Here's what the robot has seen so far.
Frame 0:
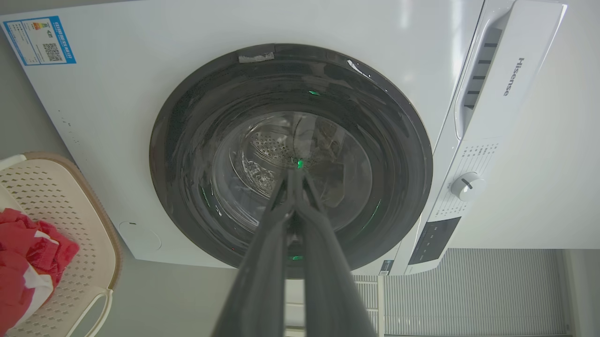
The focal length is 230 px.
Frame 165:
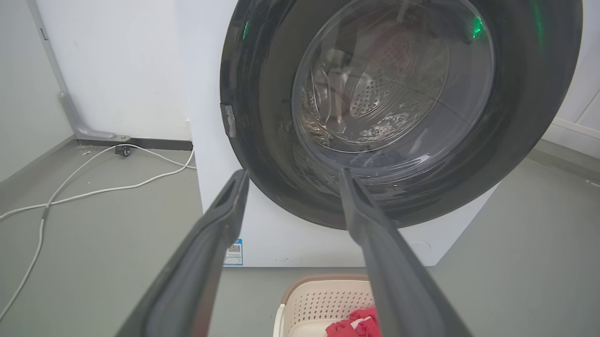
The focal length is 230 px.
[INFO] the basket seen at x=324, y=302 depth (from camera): 50.2 centimetres
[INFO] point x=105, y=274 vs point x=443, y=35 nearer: point x=443, y=35
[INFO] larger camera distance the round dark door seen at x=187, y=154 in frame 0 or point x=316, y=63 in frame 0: the round dark door seen at x=187, y=154 in frame 0
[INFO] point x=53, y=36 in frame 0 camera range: 34.0 centimetres
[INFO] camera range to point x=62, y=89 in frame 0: 38.7 centimetres
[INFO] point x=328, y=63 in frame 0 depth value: 30.8 centimetres
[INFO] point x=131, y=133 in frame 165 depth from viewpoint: 103.9 centimetres
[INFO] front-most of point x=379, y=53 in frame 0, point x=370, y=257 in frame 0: point x=379, y=53 in frame 0
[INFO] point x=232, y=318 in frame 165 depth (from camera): 52.3 centimetres
